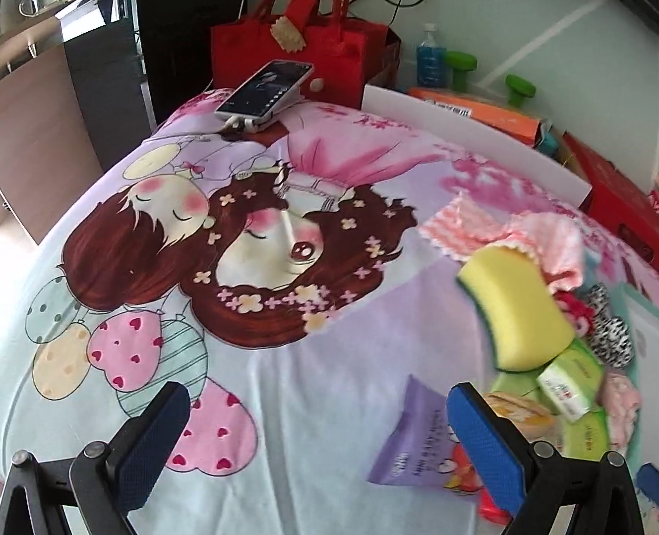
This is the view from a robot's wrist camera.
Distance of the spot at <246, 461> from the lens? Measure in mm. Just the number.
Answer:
139
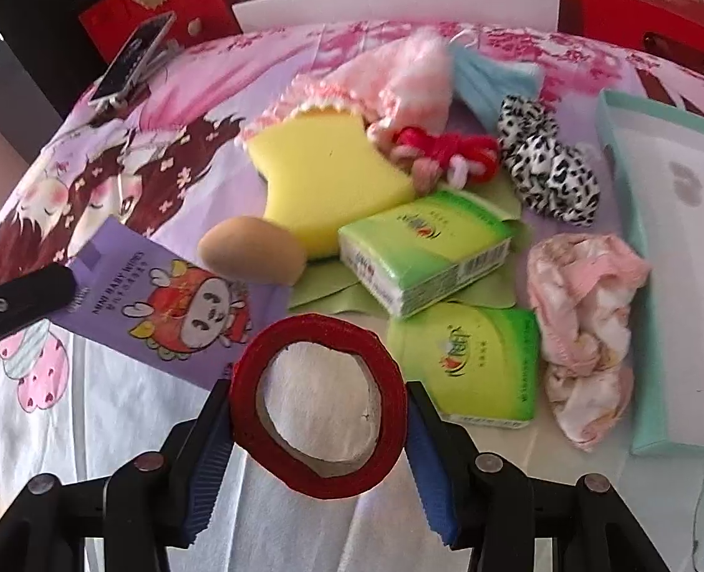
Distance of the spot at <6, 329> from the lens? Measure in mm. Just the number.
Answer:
96
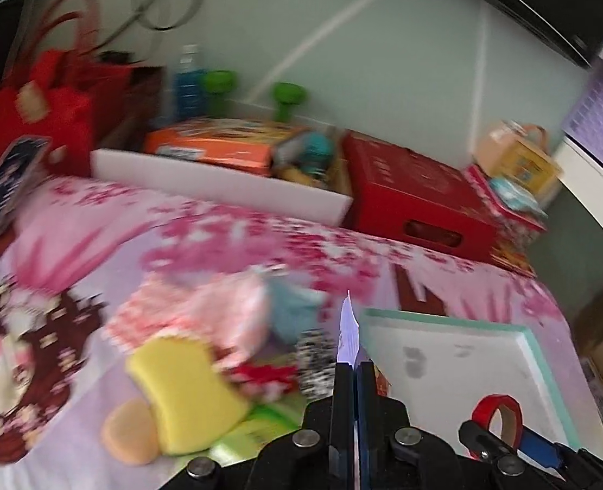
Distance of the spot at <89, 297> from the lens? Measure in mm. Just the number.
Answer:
291
